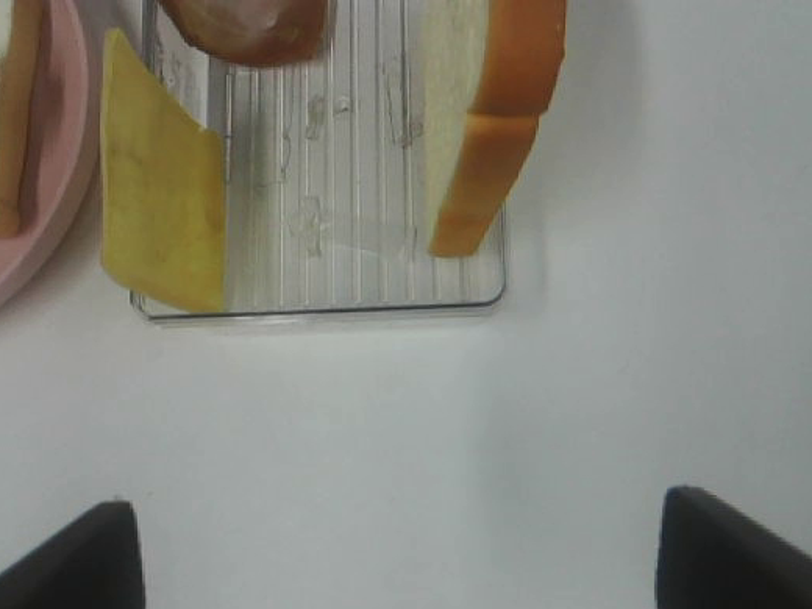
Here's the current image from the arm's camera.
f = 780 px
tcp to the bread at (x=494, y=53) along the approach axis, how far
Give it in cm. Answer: 10.5
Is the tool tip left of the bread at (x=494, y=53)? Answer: Yep
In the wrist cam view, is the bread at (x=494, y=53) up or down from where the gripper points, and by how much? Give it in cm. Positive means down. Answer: -7.0
